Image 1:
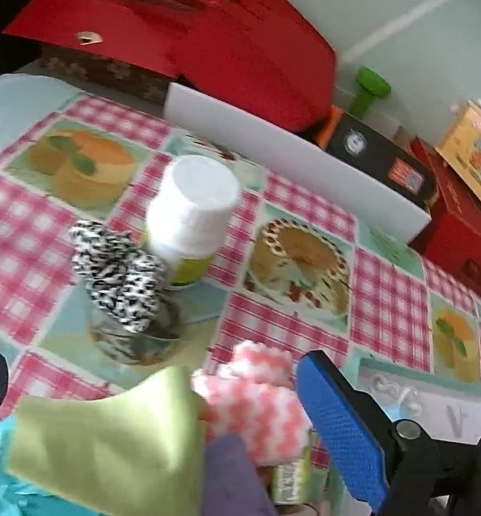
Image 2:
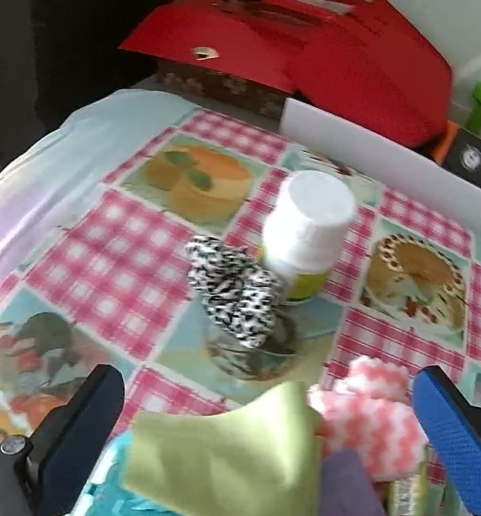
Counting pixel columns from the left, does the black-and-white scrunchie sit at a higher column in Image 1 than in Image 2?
No
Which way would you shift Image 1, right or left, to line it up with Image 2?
Right
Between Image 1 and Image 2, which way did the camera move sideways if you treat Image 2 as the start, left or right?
Right
